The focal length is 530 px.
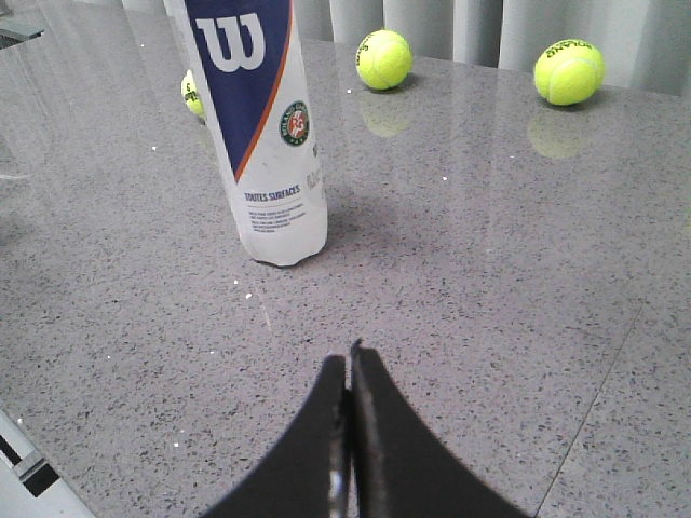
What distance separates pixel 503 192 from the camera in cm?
43.6

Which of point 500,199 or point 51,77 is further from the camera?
point 51,77

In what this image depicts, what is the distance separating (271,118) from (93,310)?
7.75 inches

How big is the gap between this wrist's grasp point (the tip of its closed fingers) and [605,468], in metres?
0.192

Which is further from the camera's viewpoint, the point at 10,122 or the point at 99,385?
the point at 10,122

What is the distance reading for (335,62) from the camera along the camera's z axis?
721 mm

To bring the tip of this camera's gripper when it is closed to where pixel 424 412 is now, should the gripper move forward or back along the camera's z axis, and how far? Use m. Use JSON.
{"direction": "forward", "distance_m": 0.168}

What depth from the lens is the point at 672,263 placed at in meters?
0.350

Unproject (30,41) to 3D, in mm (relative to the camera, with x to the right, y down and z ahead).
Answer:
(-606, -392, 1012)

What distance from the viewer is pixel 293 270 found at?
39.1 centimetres

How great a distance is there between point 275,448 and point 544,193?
1.294 feet

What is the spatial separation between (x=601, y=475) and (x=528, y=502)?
0.038 m

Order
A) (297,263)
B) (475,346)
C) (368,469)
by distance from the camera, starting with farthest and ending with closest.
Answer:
(297,263), (475,346), (368,469)

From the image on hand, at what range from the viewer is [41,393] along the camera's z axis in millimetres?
331

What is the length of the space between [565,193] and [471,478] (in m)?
0.395

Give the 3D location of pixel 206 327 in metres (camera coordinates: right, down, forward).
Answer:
(-0.096, 0.054, 0.357)

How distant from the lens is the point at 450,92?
599 millimetres

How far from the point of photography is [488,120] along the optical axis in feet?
1.757

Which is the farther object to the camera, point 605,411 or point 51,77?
point 51,77

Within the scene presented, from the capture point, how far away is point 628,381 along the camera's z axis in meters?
0.285

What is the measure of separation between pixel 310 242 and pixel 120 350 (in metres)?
0.146

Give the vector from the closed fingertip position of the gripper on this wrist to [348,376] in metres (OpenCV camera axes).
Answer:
(-0.001, 0.024, 0.114)

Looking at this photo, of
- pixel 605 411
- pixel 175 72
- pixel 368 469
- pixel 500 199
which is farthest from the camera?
pixel 175 72

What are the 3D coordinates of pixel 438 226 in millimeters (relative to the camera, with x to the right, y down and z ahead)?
(70, -17, 412)

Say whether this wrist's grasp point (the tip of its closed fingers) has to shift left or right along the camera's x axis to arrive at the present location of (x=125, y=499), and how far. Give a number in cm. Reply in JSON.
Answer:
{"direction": "left", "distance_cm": 11.3}

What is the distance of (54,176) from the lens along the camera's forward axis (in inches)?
22.07

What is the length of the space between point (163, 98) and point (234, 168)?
41.4 centimetres
